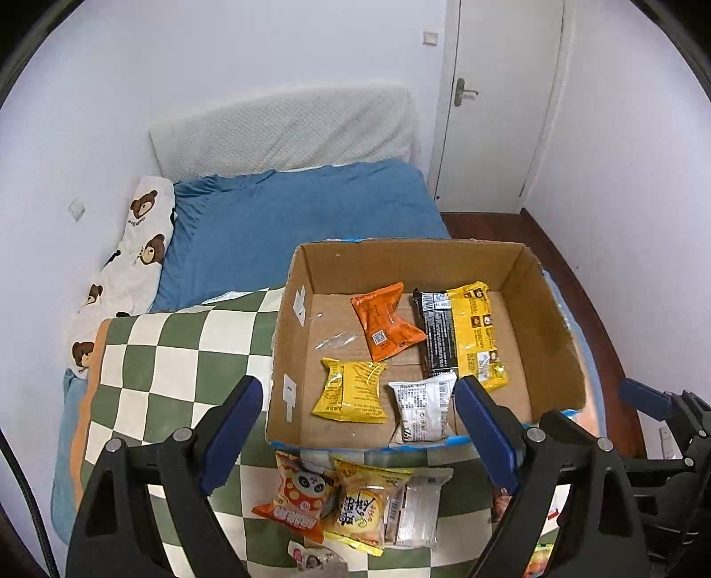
<question>Find the depth of the surface at (424,305).</question>
<answer>0.390 m, roughly.</answer>
<question>Could you check which is nearer to the camera, the surface at (514,337) or the surface at (241,110)?</question>
<answer>That's the surface at (514,337).</answer>
<question>Which has more distance from the camera: the surface at (409,399) or the surface at (345,510)?</question>
<answer>The farther one is the surface at (409,399).</answer>
